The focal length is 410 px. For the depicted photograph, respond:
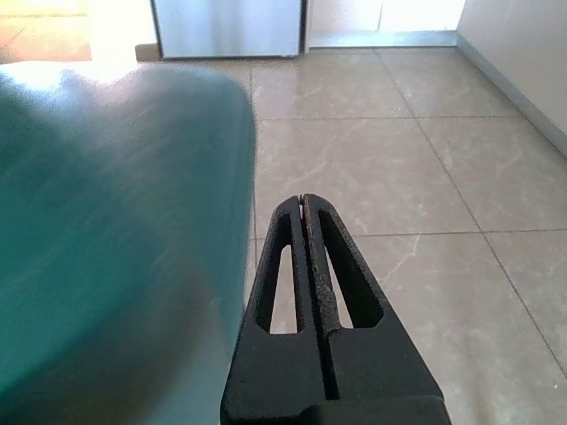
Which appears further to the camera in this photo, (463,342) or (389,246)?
(389,246)

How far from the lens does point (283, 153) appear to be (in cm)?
142.0

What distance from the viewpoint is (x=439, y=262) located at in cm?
106.3

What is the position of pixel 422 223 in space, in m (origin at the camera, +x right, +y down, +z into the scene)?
(0.388, 0.033, 1.166)

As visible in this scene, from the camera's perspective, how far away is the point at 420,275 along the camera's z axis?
3.379ft

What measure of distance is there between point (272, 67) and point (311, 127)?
52.5 cm

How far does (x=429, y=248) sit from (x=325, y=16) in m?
1.27

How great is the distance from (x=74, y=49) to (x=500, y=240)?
206.4 cm

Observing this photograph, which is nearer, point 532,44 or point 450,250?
point 450,250

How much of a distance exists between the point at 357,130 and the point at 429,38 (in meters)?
0.81

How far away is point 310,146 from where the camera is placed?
1448 mm

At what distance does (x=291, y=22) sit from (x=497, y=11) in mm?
824

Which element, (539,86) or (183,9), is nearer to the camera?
(539,86)

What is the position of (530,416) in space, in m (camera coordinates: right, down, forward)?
(0.462, 0.382, 0.770)

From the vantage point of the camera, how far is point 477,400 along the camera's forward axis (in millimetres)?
791

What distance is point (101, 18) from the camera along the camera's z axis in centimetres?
232.1

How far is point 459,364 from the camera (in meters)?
0.85

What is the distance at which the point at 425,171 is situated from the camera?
1353 millimetres

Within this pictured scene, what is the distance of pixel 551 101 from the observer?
1377 millimetres

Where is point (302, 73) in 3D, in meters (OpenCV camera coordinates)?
(0.087, -0.618, 1.862)

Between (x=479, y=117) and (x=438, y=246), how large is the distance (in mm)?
728

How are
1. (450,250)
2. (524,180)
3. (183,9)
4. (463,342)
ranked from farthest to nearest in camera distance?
(183,9), (524,180), (450,250), (463,342)

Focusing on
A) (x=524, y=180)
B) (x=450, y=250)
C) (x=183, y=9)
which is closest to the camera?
(x=450, y=250)
